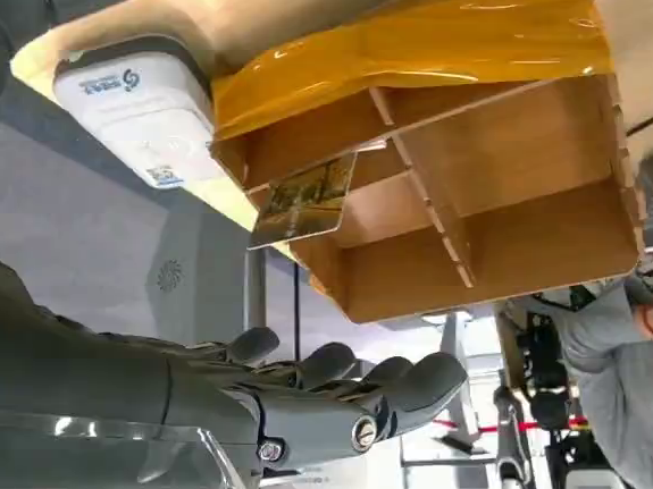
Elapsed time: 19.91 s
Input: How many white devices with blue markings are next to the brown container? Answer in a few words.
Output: Just one
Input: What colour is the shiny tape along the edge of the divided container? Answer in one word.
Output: Orange
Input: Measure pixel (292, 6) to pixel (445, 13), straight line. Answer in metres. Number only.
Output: 0.091
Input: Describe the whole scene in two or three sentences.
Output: A dark robotic hand reaches in from the left, below an open brown container split into compartments, with a picture card at its edge. A white device with blue markings sits beside the container on a light wooden surface. The view is tilted, and a person in grey and other equipment can be seen in the background on the right.
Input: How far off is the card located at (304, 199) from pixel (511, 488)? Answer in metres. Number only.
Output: 1.916
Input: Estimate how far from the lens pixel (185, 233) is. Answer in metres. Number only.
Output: 1.346
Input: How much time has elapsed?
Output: The elapsed time is 19.91 s.
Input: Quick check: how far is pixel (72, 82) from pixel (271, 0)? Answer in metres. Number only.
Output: 0.129
